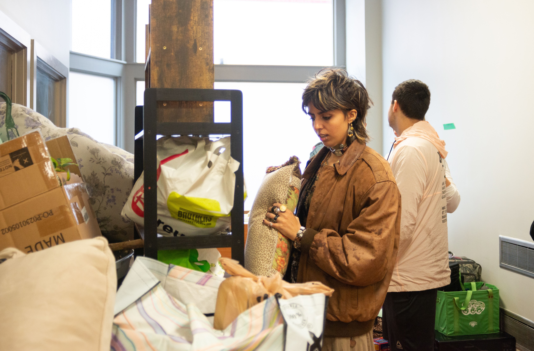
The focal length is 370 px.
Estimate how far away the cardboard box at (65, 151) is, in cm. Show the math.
Edge pixels: (55, 138), (72, 183)
Physical span: about 15.7 cm
Span in the image = sqrt((72 - 55)^2 + (183 - 138)^2) = 48 px
Depth = focal length * physical span / span in the image = 370 * 15.7 / 48 = 121.0 cm
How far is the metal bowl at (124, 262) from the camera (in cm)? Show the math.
Edge pixels: (120, 250), (120, 278)
Physical span: about 9.5 cm
Span in the image = 278 - 250 = 28 px
Depth = focal length * physical span / span in the image = 370 * 9.5 / 28 = 125.5 cm
